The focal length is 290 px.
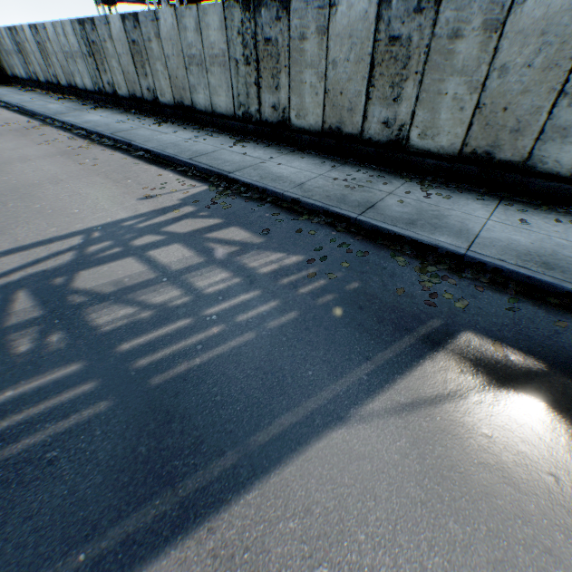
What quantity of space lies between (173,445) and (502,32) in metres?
8.06

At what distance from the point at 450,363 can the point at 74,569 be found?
11.9 ft

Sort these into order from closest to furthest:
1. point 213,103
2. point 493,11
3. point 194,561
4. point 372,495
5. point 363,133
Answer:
point 194,561
point 372,495
point 493,11
point 363,133
point 213,103

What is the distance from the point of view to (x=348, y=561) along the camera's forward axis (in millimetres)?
1986

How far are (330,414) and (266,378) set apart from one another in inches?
29.2

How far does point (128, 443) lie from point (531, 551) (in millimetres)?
3203

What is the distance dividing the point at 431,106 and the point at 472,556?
24.6 ft

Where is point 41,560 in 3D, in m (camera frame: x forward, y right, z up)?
(2.01, -1.69, -1.89)

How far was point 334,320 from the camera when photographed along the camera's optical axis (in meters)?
3.72

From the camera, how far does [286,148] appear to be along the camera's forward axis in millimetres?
9115

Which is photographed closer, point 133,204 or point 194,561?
point 194,561

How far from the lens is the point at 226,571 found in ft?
6.41

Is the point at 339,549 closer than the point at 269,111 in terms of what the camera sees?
Yes

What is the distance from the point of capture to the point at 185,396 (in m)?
2.93

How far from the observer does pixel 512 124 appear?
18.5ft

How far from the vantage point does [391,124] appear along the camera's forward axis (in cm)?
704

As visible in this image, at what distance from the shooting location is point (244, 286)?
4241 mm

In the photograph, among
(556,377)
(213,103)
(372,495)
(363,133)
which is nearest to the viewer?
(372,495)

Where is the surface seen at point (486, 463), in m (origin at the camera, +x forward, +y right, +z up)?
(2.44, 1.69, -1.50)

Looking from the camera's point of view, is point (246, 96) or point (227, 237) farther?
point (246, 96)

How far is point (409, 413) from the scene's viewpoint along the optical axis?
2.77 meters

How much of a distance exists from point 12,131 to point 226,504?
16490mm

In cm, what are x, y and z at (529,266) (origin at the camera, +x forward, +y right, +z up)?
(423, 357, 28)
